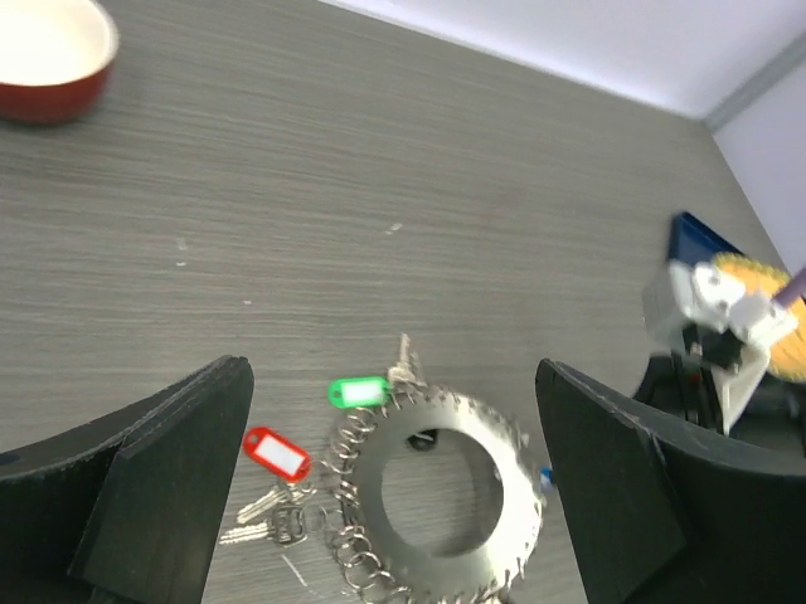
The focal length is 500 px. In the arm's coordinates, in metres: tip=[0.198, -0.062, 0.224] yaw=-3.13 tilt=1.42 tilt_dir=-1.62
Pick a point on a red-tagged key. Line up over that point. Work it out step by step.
Red-tagged key: pixel (267, 447)
Going straight down, the gripper lands at: (268, 487)
Gap right in the image ≈ -0.006 m
Gap up in the image ≈ 0.023 m
Image right, in the arm's axes = (cos(yaw), sin(yaw)) = (cos(-3.13), sin(-3.13)) = (-1.000, -0.012)
Image up, in the arm's axes = (-sin(yaw), cos(yaw)) = (0.012, -1.000)
Move = gap right * image right + gap up * image up = -0.006 * (-1.000, -0.012) + 0.023 * (0.012, -1.000) = (0.006, -0.023) m
Target = tip + move = (0.198, -0.062) + (0.006, -0.023) = (0.204, -0.085) m
Length of the move = sqrt(0.006^2 + (-0.023)^2) = 0.024 m
Lined up before moving (within 0.02 m)? 0.024 >= 0.02, so no
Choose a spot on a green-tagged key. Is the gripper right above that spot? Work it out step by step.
Green-tagged key: pixel (348, 393)
Going straight down, the gripper lands at: (268, 487)
Gap right in the image ≈ 0.049 m
Gap up in the image ≈ 0.069 m
Image right, in the arm's axes = (cos(yaw), sin(yaw)) = (cos(-3.13), sin(-3.13)) = (-1.000, -0.012)
Image up, in the arm's axes = (-sin(yaw), cos(yaw)) = (0.012, -1.000)
Move = gap right * image right + gap up * image up = 0.049 * (-1.000, -0.012) + 0.069 * (0.012, -1.000) = (-0.048, -0.070) m
Target = tip + move = (0.198, -0.062) + (-0.048, -0.070) = (0.150, -0.132) m
Length of the move = sqrt((-0.048)^2 + (-0.070)^2) = 0.085 m
Lined up (within 0.02 m)? 0.085 >= 0.02, so no
